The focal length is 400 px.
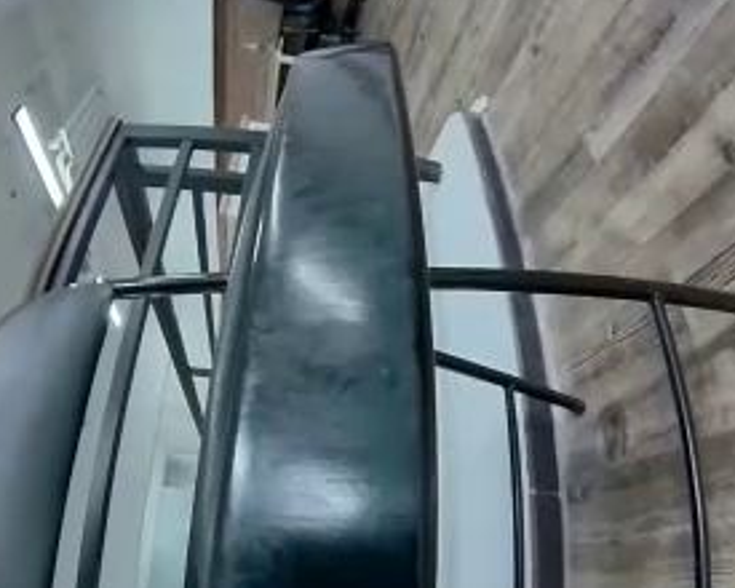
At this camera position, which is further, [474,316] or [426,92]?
[426,92]

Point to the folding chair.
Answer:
(327, 396)

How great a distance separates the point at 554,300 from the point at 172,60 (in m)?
4.853

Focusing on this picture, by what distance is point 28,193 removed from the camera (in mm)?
3644

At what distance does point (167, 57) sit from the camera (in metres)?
4.042

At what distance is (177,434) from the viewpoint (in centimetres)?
593.4

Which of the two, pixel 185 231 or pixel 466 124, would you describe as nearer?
pixel 466 124

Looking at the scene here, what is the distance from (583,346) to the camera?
0.676m

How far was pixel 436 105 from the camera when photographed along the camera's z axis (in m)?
1.591

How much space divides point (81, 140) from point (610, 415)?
17.478 ft

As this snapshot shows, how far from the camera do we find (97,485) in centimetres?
51.1

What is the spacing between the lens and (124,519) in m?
4.822

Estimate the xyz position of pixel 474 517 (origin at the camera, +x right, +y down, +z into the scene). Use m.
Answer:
(0.219, 0.409, 0.695)

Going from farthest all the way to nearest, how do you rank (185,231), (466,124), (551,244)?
(185,231), (466,124), (551,244)

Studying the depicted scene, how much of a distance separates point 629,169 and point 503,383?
0.410m

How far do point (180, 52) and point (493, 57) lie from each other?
13.651ft

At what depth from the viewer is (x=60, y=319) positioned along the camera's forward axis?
1.224ft

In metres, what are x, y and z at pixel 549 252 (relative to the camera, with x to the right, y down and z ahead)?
(0.364, -0.093, 0.831)
